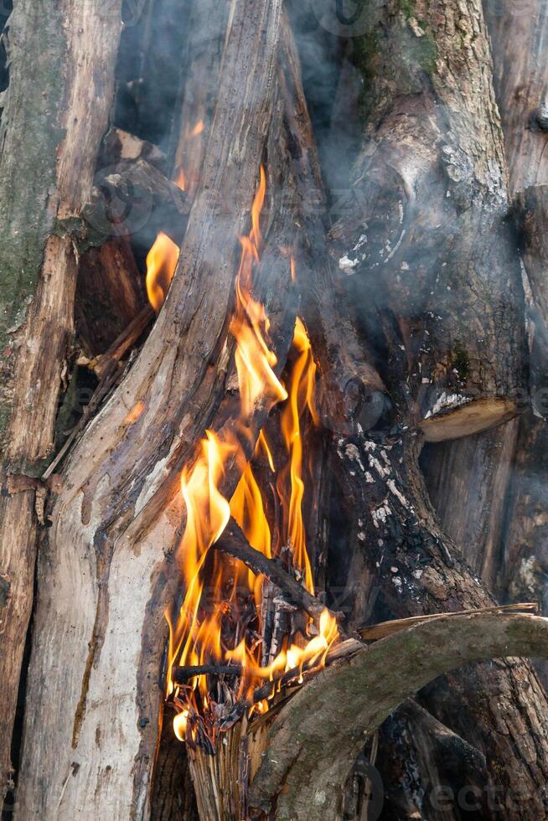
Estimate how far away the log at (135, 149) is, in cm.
289.6
